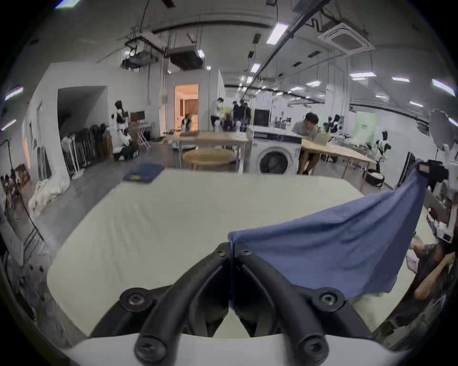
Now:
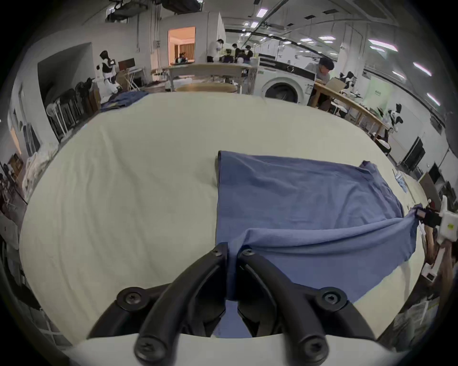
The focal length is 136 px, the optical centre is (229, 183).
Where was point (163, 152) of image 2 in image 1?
[190, 238]
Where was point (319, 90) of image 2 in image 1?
[307, 151]
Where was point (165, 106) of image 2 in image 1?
[183, 191]
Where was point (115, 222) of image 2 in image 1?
[169, 279]
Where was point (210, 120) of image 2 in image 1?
[217, 210]
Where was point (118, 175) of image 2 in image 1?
[163, 251]
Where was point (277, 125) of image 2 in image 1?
[264, 208]
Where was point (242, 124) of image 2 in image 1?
[238, 212]
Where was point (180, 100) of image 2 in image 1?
[192, 184]
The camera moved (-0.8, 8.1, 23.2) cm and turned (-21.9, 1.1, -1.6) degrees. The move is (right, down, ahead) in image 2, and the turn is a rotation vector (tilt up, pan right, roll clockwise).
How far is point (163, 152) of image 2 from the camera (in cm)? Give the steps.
In image 1: (190, 238)
Lens distortion: too large to triangulate
Estimated depth: about 28.2 cm
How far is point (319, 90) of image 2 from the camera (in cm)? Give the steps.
In image 1: (307, 151)
Lens distortion: too large to triangulate
Estimated depth: about 97.9 cm
